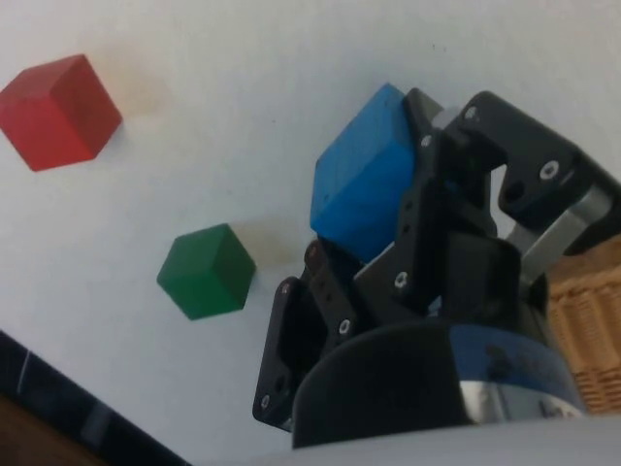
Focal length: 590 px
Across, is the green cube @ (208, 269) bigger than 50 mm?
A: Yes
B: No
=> A
